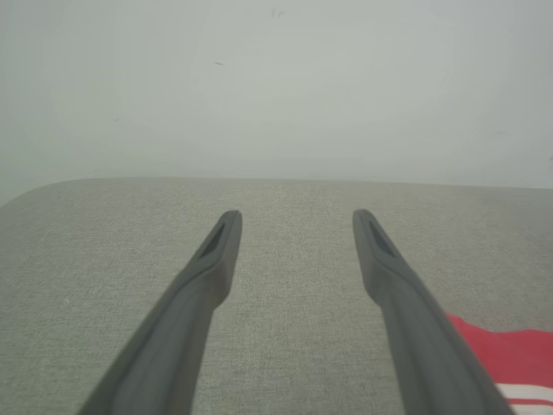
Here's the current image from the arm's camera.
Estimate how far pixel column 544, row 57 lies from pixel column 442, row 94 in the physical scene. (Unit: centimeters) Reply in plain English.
The direct distance between pixel column 442, row 94 and pixel column 544, row 57 works out to 23.4 centimeters.
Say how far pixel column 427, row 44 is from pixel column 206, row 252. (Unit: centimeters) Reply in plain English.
distance from pixel column 427, row 44 to pixel column 206, row 252 is roughly 62.4 centimeters
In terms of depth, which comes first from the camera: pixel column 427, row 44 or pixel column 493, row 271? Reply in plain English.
Between pixel column 427, row 44 and pixel column 493, row 271, the one that comes first in depth is pixel column 493, row 271.
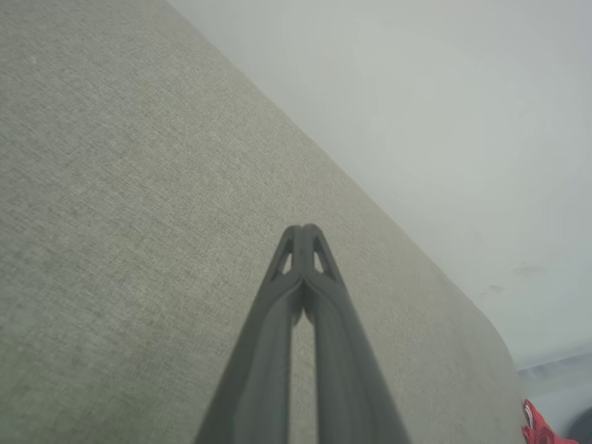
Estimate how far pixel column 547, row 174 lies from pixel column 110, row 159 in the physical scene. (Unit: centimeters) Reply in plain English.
The direct distance between pixel column 110, row 159 and pixel column 547, row 174 works out to 75.8 centimeters.
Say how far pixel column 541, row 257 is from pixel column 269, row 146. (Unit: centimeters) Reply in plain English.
distance from pixel column 541, row 257 to pixel column 269, row 146 is roughly 77.9 centimeters
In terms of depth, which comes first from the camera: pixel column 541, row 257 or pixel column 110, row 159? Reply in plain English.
Between pixel column 541, row 257 and pixel column 110, row 159, the one that comes first in depth is pixel column 110, row 159.
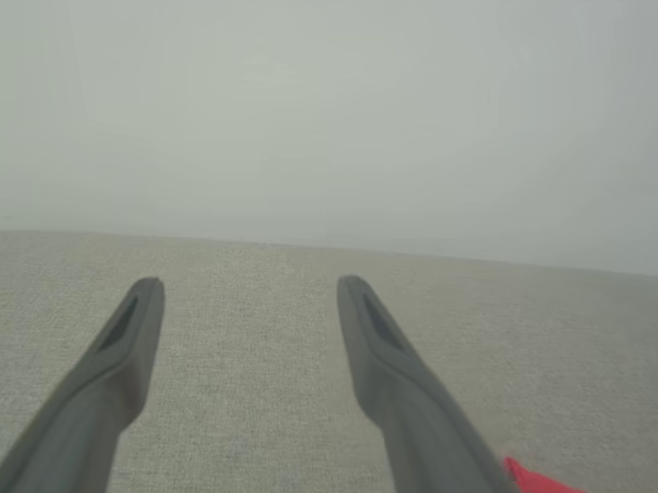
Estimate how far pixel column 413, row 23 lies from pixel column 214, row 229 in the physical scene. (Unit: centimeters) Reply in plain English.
The direct distance between pixel column 214, row 229 and pixel column 413, row 23 works out to 36.7 centimeters.
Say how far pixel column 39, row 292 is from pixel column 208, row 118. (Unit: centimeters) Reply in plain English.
distance from pixel column 39, row 292 to pixel column 208, row 118 is roughly 31.9 centimeters
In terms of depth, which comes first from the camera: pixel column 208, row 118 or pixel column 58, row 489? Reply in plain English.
Between pixel column 208, row 118 and pixel column 58, row 489, the one that comes first in depth is pixel column 58, row 489.
